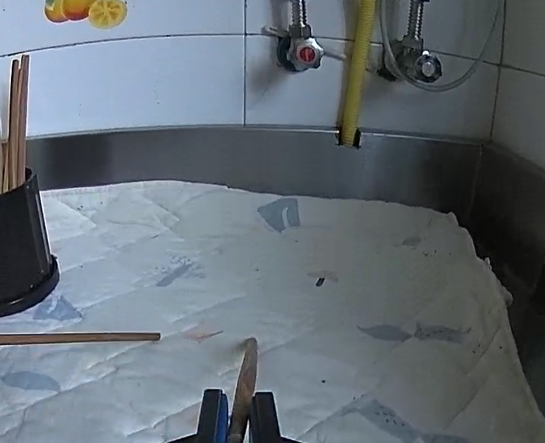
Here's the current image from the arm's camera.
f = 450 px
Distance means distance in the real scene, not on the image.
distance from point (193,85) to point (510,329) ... 0.42 m
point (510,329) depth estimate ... 0.35 m
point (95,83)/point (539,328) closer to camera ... point (539,328)
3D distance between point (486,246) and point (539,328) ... 0.17 m
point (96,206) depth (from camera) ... 0.51 m
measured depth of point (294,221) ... 0.50 m
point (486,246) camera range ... 0.54 m
